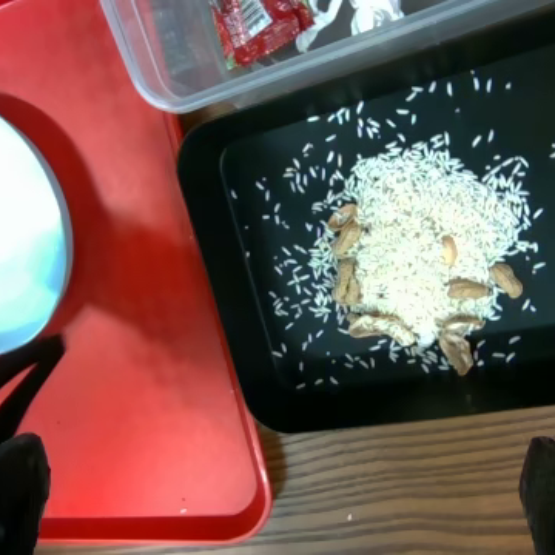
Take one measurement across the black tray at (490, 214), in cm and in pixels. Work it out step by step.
Real size ≈ 19.5 cm
Edges: (470, 36), (512, 407)
Size in the image = sqrt((512 - 470)^2 + (407 - 36)^2) = 373 px
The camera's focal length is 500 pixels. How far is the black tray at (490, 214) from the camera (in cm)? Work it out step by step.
Distance = focal length * real size / size in the image = 500 * 19.5 / 373 = 26.1 cm
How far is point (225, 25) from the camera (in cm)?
27.5
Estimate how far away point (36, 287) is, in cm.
36.2
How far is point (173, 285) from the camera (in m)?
0.339
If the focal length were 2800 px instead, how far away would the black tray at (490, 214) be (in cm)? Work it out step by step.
Distance = focal length * real size / size in the image = 2800 * 19.5 / 373 = 146.4 cm
